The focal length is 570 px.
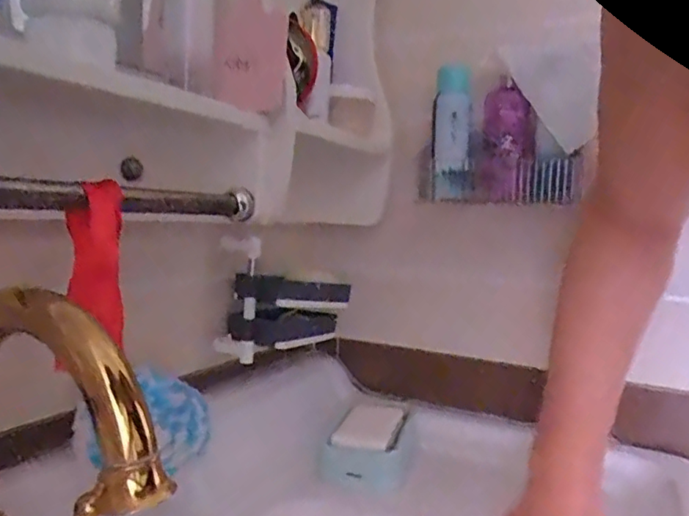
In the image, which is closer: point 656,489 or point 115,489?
point 115,489

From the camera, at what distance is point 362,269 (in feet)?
2.401

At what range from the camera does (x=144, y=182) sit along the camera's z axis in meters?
0.498

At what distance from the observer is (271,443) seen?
57.1cm

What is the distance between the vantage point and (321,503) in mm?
536

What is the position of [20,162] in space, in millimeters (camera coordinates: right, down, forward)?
(-205, -60, 357)

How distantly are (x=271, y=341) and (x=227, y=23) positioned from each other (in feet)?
1.055

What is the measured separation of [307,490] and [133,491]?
330 millimetres

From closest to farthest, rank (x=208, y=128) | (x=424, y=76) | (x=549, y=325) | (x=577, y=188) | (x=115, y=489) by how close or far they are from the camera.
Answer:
(x=115, y=489) < (x=208, y=128) < (x=577, y=188) < (x=549, y=325) < (x=424, y=76)

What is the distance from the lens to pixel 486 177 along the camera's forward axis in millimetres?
625

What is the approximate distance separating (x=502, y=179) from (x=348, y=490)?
36.1 centimetres

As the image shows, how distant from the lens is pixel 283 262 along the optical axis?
2.126 ft

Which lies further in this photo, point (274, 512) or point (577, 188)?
point (577, 188)

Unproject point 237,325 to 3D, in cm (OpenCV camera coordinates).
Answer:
(-11.3, 7.2, 59.9)

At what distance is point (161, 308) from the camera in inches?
21.99

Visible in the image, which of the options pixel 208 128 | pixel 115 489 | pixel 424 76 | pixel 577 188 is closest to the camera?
pixel 115 489

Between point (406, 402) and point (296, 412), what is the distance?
0.456 ft

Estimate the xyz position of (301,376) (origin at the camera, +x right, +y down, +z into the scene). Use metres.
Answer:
(-0.052, 0.146, 0.699)

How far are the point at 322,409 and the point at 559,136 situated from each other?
393 mm

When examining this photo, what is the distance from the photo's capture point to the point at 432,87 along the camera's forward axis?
75.1cm

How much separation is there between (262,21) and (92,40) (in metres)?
0.171

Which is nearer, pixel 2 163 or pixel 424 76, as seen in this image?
pixel 2 163

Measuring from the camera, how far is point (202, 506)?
19.15 inches
